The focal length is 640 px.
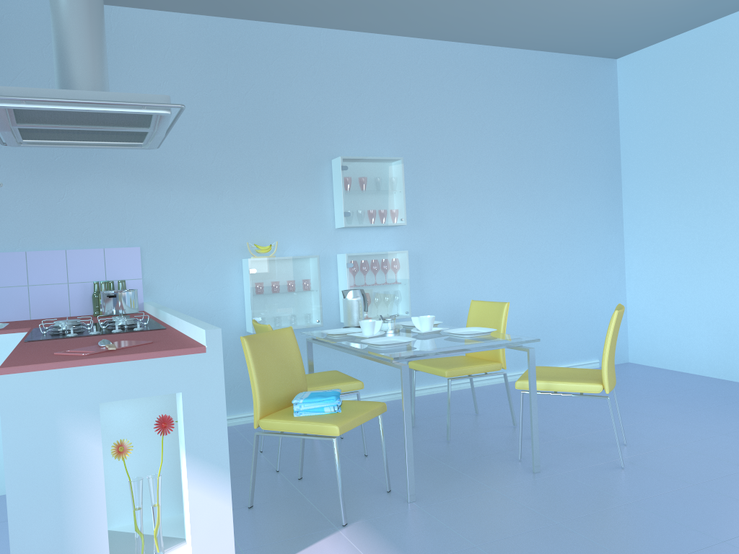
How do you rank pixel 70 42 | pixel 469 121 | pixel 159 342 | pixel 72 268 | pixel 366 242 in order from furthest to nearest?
1. pixel 469 121
2. pixel 366 242
3. pixel 72 268
4. pixel 70 42
5. pixel 159 342

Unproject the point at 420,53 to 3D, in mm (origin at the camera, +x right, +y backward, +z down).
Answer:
(356, -4482, -1569)

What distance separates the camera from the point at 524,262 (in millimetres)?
4867

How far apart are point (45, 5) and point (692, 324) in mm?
4702

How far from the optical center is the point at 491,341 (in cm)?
284

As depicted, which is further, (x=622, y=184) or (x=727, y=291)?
(x=622, y=184)

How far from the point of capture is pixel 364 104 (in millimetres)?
4308

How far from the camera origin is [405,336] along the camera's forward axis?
10.4ft

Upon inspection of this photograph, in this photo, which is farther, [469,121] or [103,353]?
[469,121]

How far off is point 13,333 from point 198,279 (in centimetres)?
113

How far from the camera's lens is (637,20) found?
14.3 feet

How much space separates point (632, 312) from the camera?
207 inches

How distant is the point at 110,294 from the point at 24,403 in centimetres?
112

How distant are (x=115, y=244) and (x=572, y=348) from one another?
346cm

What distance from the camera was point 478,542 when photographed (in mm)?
2190

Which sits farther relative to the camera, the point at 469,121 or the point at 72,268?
the point at 469,121

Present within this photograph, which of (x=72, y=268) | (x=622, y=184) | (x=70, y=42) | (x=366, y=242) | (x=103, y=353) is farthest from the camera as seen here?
(x=622, y=184)

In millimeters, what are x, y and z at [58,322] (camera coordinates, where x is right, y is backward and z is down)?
(-1334, -2748, 194)

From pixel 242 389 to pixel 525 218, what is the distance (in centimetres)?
245

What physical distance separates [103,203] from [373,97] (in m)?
1.87

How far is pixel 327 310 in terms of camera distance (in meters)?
4.20

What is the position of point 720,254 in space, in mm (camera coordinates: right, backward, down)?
(2443, -4453, -158)

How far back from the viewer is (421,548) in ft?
7.10
